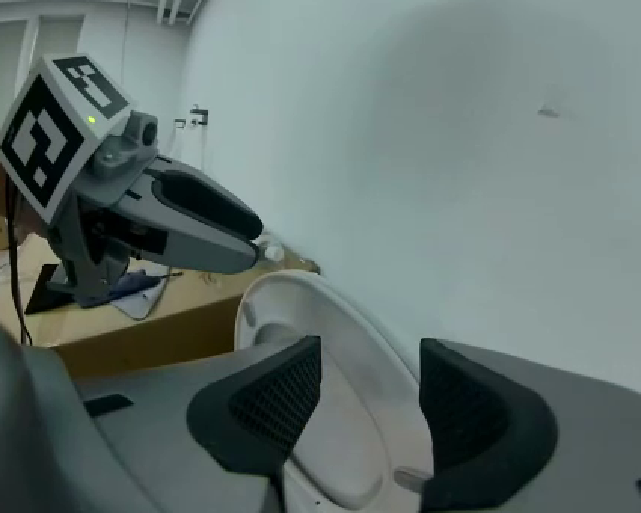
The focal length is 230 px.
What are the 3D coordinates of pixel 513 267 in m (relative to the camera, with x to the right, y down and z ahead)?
(0.255, 0.022, 0.239)

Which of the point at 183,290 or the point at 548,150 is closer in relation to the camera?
the point at 548,150

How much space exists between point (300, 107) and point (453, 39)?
406mm

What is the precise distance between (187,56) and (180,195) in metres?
2.981

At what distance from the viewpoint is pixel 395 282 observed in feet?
1.300

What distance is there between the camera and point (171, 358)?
42.2 cm

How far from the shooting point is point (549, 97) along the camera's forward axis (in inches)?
5.95

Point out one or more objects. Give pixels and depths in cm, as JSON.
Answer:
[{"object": "toilet seat", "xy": [335, 409], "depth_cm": 22.0}]

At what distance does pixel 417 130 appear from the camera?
309mm

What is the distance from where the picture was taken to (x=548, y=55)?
0.130m

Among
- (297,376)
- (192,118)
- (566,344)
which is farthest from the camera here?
(192,118)

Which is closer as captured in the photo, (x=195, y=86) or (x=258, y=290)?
(x=258, y=290)

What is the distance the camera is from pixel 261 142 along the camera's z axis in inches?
28.31

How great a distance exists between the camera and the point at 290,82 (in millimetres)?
555

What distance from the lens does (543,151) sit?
0.585 feet

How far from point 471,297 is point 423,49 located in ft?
1.371

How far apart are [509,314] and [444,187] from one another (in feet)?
0.696

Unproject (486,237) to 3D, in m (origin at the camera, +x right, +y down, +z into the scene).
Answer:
(0.227, -0.022, 0.261)
